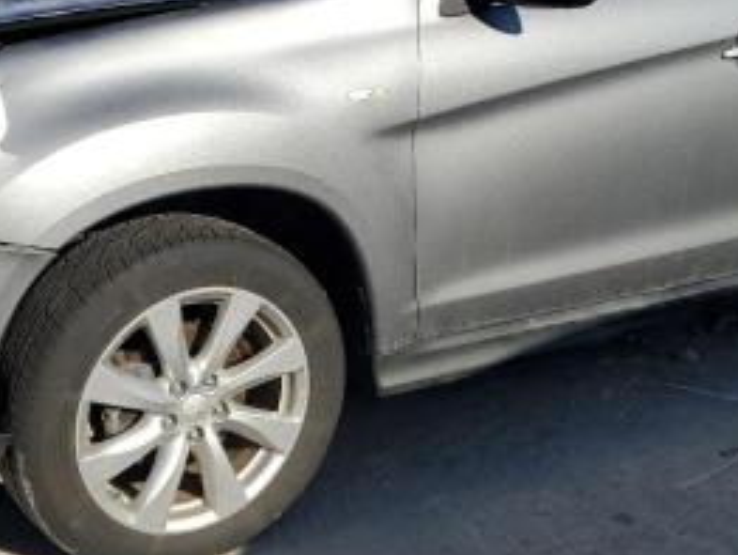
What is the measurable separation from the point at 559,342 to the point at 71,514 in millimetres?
1312

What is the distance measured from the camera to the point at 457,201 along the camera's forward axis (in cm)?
324

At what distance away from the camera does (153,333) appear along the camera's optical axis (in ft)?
9.52

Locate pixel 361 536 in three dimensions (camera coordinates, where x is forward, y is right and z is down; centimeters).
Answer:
(329, -2, 60)

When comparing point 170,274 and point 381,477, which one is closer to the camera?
point 170,274

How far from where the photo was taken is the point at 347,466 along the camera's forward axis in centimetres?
363

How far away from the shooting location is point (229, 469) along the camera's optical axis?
308 centimetres

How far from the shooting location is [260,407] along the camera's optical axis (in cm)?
319

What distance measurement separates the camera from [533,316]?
137 inches

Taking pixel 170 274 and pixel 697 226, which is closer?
pixel 170 274

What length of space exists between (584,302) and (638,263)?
19cm

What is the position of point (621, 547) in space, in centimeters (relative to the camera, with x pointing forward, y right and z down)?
(327, 58, 62)

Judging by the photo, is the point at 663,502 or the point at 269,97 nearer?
the point at 269,97

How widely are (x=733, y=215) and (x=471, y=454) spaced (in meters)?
0.95

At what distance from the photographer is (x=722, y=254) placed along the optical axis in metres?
3.80

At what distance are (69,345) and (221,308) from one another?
36cm

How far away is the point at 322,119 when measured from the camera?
3.01 metres

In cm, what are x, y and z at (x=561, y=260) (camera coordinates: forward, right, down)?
(347, 47, -4)

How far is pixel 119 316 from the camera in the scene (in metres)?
2.82

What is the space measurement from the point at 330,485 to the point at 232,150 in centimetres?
103

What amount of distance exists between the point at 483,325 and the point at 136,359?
2.85 ft
